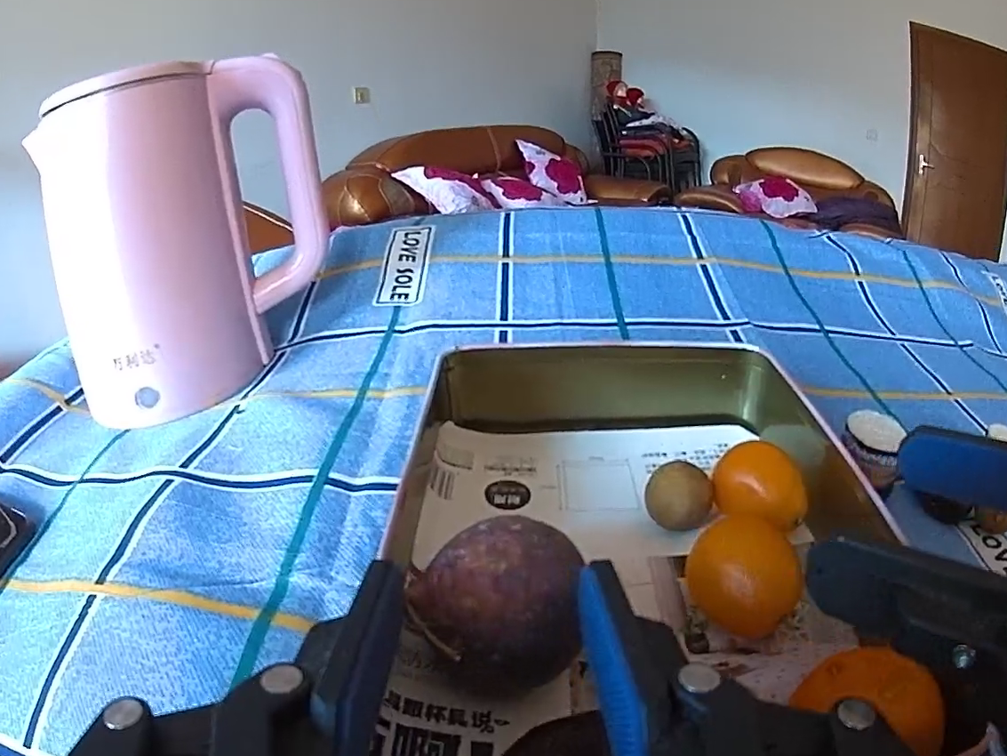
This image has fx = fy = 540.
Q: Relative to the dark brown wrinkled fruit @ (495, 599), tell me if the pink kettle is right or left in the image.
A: left
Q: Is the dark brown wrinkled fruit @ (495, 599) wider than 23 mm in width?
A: yes
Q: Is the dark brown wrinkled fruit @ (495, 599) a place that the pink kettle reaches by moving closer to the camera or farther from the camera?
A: closer
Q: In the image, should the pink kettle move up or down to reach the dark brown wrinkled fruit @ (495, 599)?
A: down
